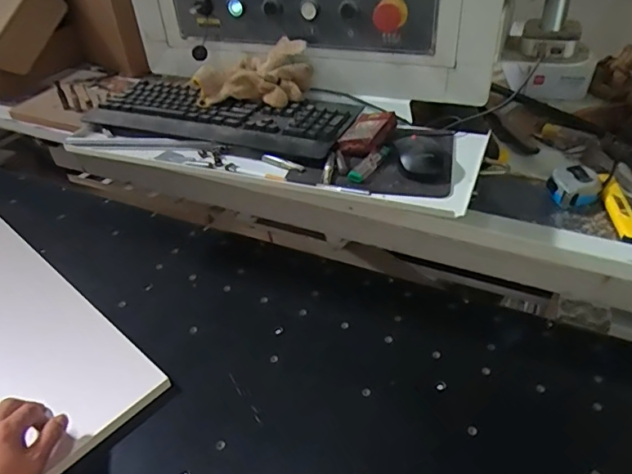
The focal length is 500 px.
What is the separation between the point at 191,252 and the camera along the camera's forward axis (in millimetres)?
940

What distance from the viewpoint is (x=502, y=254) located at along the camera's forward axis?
1.12 metres

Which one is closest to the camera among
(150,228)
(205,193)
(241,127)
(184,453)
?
(184,453)

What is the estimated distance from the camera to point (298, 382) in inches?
27.52

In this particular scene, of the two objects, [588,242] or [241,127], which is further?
[241,127]

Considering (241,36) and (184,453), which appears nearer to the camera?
(184,453)

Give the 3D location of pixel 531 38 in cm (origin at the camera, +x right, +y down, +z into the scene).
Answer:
(30.8, -28.4, 71.2)

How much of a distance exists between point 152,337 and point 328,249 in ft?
2.12

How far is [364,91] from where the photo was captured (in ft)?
2.72

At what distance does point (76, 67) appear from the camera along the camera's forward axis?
141.0 centimetres

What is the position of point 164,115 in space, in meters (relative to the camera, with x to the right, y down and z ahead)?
(-0.274, -0.220, 0.903)

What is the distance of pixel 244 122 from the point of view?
76.9 cm

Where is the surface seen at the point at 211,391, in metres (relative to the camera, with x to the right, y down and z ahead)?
(-0.147, 0.216, 0.698)

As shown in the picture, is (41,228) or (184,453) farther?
(41,228)

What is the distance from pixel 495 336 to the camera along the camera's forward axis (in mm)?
744

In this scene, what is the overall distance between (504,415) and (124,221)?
31.52 inches

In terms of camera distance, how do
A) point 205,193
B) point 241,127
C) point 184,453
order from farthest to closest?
point 205,193 > point 241,127 > point 184,453

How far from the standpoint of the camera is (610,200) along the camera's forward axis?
72.9 centimetres

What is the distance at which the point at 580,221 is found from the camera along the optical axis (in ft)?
2.39

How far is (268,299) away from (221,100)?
332 mm

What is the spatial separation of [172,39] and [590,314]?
1.00 metres

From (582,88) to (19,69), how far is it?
1382 mm

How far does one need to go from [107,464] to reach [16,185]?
37.79 inches
